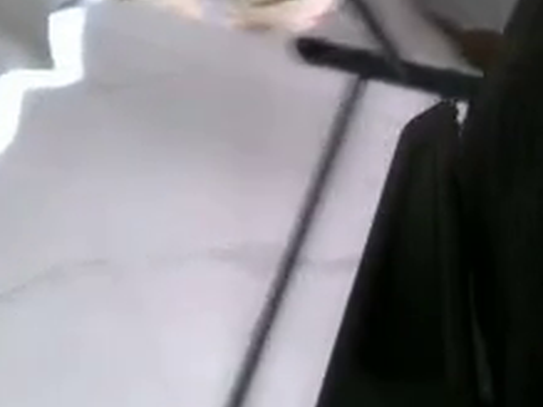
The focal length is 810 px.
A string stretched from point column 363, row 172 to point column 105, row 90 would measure 1.6 ft.
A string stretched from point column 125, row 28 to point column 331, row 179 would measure 1.6 ft.
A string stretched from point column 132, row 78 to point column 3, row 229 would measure 1.1 ft.
